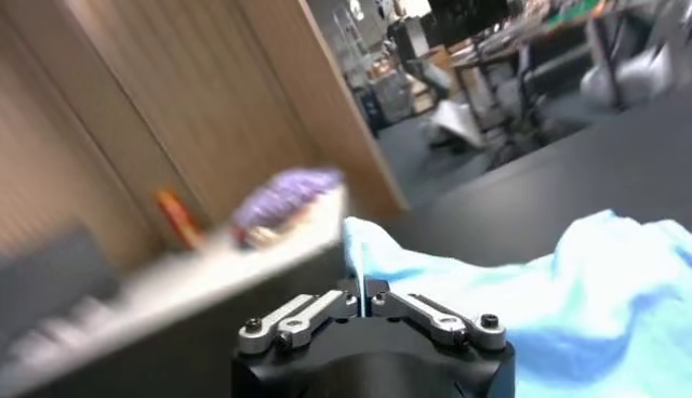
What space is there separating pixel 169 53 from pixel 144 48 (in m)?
0.071

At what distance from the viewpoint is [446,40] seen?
2.048m

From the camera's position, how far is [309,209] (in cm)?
83.8

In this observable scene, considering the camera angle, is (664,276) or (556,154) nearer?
(664,276)

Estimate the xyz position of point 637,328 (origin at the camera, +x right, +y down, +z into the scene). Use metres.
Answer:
(0.184, 0.081, 0.223)

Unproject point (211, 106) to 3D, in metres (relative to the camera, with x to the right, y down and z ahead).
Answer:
(-0.464, -0.320, 1.211)

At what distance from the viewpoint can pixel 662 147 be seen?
0.423m

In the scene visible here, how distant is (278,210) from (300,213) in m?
0.049

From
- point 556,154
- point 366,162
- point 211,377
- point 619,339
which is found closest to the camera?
point 619,339

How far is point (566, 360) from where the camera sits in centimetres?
22.4

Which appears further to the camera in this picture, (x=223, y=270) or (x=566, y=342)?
(x=223, y=270)

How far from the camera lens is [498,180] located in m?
0.534

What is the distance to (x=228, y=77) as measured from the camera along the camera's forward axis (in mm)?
1229

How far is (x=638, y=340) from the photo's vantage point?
8.63 inches

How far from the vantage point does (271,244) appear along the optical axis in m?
0.730

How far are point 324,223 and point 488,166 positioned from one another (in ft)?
7.554

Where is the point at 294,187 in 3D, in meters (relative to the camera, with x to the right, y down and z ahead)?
(-0.125, -0.030, 0.848)

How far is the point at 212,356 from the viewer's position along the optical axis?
434 mm

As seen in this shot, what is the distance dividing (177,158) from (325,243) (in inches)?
31.51

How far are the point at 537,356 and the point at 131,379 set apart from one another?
1.631 ft

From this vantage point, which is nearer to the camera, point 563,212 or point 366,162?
point 563,212

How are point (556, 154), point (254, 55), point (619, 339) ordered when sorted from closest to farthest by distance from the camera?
point (619, 339) → point (556, 154) → point (254, 55)
